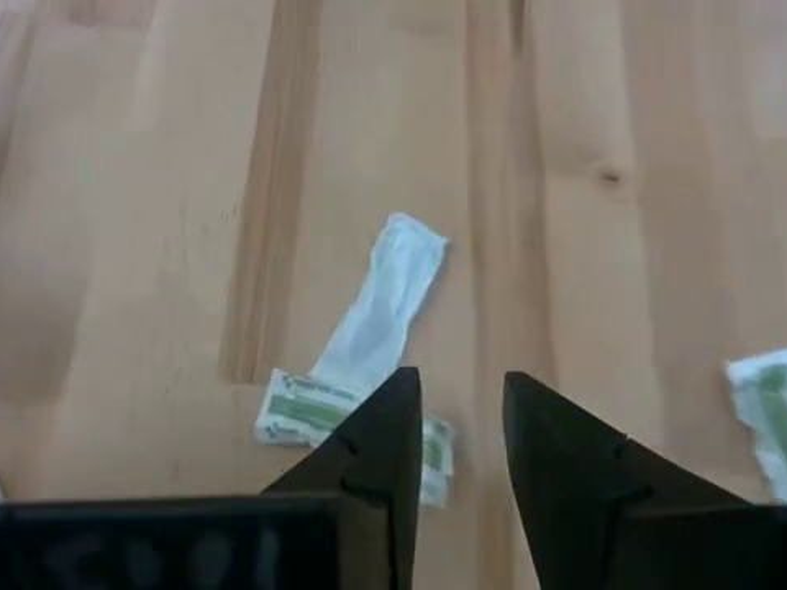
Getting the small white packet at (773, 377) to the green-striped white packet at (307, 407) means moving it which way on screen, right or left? Left.
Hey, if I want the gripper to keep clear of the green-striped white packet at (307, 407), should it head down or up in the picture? Up.
